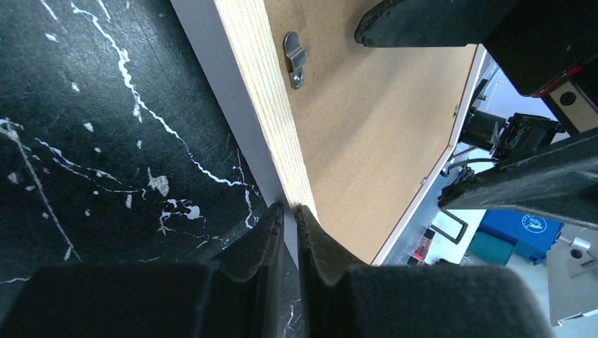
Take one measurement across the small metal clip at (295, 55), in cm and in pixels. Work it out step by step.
Real size ≈ 2.2 cm
Edges: (291, 31), (301, 86)
Size in pixels = √((301 − 291)² + (86 − 31)²) = 56 px
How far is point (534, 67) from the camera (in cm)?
13.9
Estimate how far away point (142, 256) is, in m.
0.110
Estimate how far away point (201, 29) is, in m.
0.081
